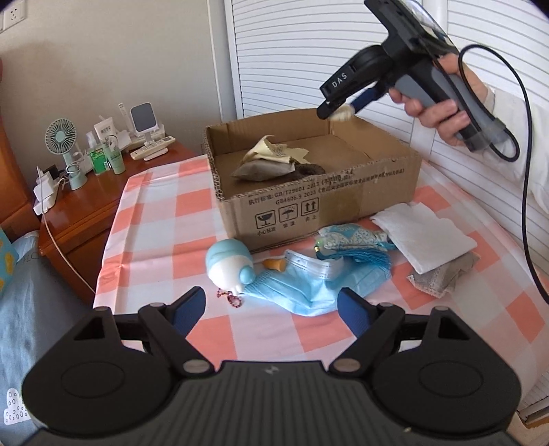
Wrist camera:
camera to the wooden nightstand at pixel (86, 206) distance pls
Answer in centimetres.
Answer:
The depth is 49.5 cm.
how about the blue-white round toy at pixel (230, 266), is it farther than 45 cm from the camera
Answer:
No.
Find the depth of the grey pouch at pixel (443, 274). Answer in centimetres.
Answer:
I'd say 21.1 cm.
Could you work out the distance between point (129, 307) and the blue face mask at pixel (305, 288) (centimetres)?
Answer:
approx 18.3 cm
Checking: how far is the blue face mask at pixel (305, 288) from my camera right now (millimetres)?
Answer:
226 mm or so.
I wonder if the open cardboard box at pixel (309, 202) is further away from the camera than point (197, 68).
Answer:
No.
